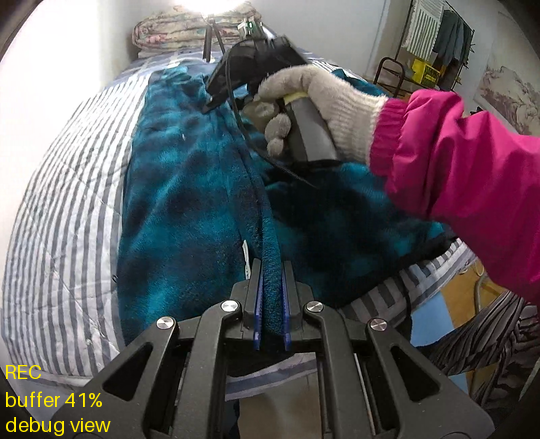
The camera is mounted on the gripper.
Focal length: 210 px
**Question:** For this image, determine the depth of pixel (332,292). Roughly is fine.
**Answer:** 147mm

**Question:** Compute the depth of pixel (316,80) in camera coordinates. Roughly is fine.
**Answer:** 124mm

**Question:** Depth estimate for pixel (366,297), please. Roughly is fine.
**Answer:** 157mm

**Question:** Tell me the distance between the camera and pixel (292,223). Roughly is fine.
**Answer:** 179mm

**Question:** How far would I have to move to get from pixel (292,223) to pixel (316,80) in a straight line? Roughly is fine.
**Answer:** 120mm

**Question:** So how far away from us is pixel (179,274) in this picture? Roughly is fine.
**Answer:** 125mm

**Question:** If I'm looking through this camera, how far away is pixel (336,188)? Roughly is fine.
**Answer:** 201mm

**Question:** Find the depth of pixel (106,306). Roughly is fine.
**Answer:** 125mm

